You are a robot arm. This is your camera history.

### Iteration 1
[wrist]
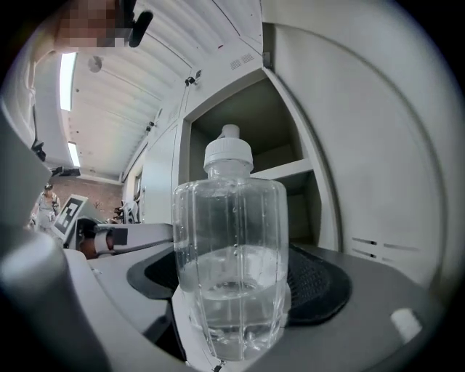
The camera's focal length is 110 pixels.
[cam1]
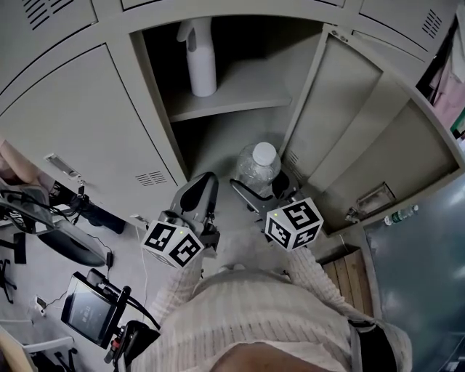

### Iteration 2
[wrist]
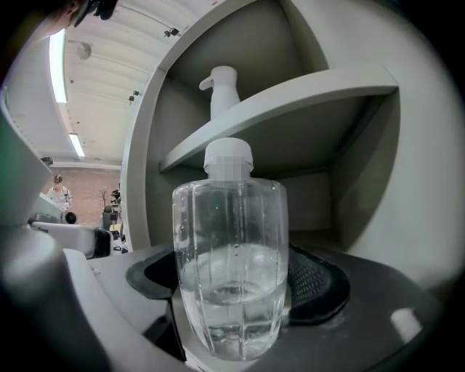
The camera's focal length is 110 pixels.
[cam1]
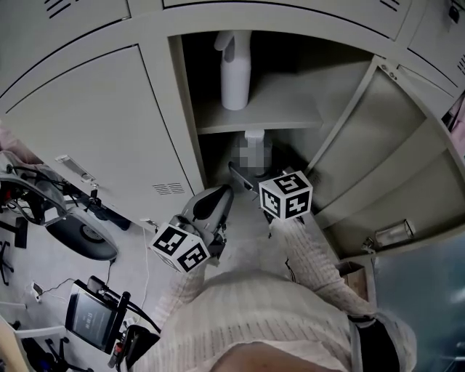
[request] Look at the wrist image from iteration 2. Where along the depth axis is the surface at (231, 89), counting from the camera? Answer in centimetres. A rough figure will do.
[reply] Along the camera's viewing axis, the surface at (231, 89) is 15 cm out.
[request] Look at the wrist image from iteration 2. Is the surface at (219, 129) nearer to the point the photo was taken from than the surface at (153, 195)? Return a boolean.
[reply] true
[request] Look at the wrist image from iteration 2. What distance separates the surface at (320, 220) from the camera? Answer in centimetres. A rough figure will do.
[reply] The z-distance from the camera to the surface at (320, 220) is 29 cm.
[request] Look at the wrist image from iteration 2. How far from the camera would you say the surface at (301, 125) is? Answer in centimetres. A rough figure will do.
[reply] The camera sees the surface at (301, 125) at a depth of 8 cm.
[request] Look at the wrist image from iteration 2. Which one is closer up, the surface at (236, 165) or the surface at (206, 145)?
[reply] Looking at the surface at (236, 165) and the surface at (206, 145), the camera sits closer to the surface at (236, 165).
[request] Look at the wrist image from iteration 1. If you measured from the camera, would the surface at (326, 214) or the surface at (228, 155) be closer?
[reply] Of the surface at (326, 214) and the surface at (228, 155), the shallower in depth is the surface at (228, 155).
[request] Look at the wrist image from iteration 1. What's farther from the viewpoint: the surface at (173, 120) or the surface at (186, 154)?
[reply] Between the surface at (186, 154) and the surface at (173, 120), the one that lies farther from the camera is the surface at (173, 120).
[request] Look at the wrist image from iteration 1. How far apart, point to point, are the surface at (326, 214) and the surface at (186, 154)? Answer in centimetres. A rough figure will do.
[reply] The distance of the surface at (326, 214) from the surface at (186, 154) is about 29 cm.
